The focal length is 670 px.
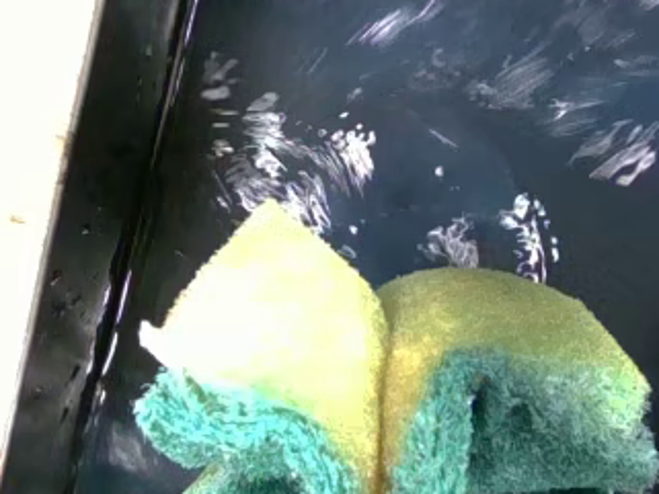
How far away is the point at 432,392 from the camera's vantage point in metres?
0.08

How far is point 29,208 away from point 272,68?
2.48 inches

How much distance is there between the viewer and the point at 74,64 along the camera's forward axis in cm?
14.6

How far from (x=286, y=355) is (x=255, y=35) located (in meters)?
0.08

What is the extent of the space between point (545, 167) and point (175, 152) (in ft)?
0.28

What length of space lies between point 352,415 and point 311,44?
9.0 centimetres

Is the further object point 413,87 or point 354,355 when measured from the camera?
point 413,87

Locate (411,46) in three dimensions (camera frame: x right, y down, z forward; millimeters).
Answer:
(18, -43, 145)

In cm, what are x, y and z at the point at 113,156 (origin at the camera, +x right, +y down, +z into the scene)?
(-4.2, -1.8, 13.6)

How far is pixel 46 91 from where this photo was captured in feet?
0.48

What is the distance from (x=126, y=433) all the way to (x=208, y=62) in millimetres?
95

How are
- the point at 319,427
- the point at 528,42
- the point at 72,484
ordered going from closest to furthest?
the point at 319,427, the point at 528,42, the point at 72,484

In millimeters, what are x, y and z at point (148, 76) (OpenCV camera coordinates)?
(-36, -34, 139)

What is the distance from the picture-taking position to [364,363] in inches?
3.46

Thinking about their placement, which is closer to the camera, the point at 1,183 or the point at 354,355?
the point at 354,355

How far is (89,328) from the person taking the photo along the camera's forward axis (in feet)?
0.50

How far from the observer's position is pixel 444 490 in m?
0.07

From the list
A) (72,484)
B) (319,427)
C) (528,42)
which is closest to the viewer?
(319,427)

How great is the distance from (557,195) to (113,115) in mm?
99

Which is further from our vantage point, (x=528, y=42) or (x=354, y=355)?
(x=528, y=42)

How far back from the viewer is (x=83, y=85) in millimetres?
119

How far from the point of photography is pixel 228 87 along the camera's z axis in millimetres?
147

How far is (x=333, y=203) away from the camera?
0.510 feet
